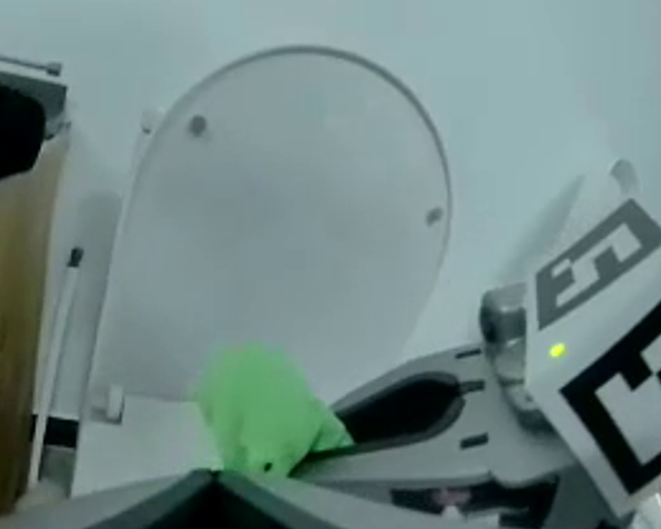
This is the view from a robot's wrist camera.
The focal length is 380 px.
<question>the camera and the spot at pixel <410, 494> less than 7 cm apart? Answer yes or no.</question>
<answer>No.</answer>
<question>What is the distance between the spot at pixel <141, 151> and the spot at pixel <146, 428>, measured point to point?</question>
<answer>278 mm.</answer>
